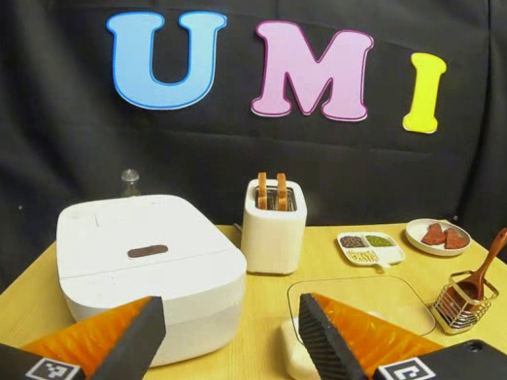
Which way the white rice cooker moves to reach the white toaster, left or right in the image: right.
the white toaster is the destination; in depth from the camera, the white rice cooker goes farther
